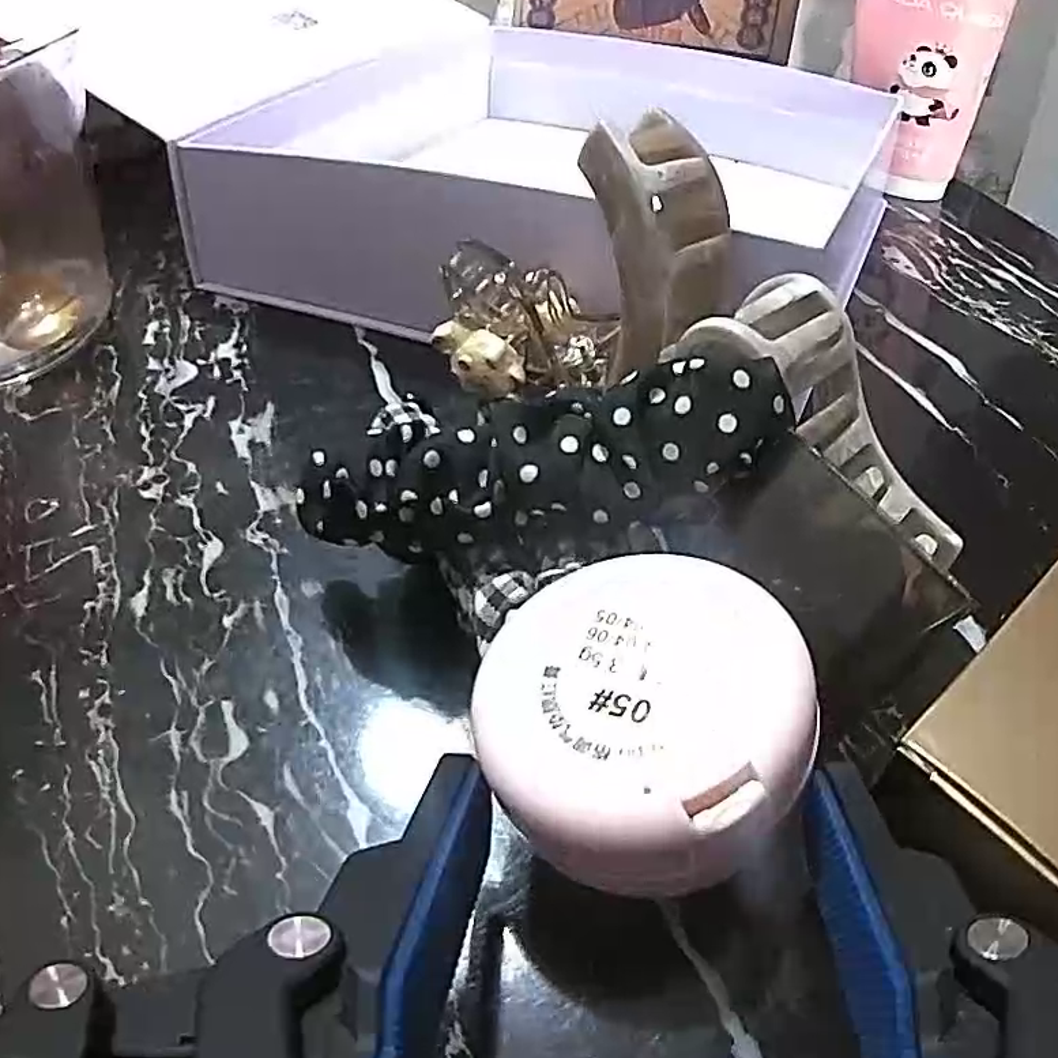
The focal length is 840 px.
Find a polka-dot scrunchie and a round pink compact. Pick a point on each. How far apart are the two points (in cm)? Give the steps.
Polka-dot scrunchie: at (586, 459), depth: about 14.3 cm
Round pink compact: at (646, 706), depth: about 11.2 cm
Gap in the image plane: about 3.8 cm
Depth gap = 14.3 - 11.2 = 3.1 cm
Total distance = sqrt(gap in the image plane^2 + depth gap^2) = sqrt(3.8^2 + 3.1^2) = 4.9 cm
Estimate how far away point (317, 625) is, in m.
0.17
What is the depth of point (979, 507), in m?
0.22
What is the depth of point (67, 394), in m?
0.22
